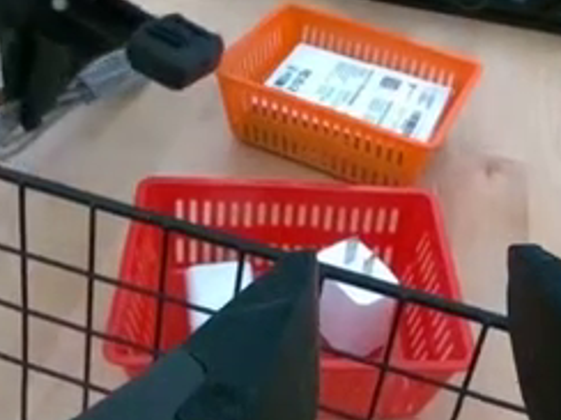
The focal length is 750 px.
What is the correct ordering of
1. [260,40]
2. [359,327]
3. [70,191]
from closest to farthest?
[70,191] → [359,327] → [260,40]

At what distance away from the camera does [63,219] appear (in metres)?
0.443

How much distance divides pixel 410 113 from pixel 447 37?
0.188m

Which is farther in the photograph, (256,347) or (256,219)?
(256,219)

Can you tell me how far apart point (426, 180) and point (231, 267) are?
0.169 m

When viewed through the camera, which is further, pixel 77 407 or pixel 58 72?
pixel 58 72

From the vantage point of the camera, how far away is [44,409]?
0.353m

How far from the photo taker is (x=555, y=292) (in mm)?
86

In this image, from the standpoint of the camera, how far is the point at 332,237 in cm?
40.3

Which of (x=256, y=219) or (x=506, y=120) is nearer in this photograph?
(x=256, y=219)

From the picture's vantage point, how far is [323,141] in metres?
0.469

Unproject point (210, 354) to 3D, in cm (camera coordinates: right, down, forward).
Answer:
(-0.7, 1.4, 7.4)

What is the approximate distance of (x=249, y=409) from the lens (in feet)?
0.210

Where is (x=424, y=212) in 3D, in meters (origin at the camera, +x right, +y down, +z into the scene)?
(0.076, 0.001, 0.391)

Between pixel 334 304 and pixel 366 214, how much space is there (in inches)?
2.70

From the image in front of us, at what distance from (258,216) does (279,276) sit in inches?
11.82

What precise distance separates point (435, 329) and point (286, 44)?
0.851 feet

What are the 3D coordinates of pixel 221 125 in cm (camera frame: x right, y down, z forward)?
(-4.0, -6.0, 52.3)

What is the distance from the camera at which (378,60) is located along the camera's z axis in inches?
20.70

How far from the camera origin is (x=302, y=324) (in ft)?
0.281

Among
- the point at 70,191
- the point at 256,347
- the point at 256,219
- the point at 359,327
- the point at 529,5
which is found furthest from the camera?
the point at 529,5

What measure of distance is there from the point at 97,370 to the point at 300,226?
0.122m

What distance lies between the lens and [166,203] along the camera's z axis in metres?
0.388
